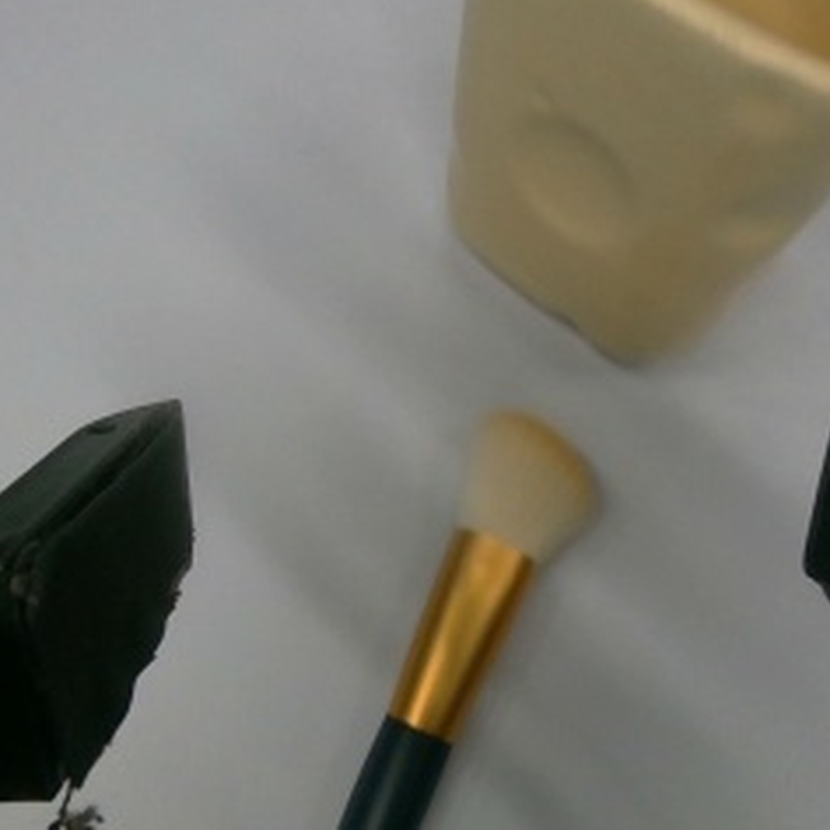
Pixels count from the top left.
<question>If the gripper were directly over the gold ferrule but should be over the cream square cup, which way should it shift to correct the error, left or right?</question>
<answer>Right.</answer>
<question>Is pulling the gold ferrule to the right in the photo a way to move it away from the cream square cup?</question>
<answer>No.</answer>
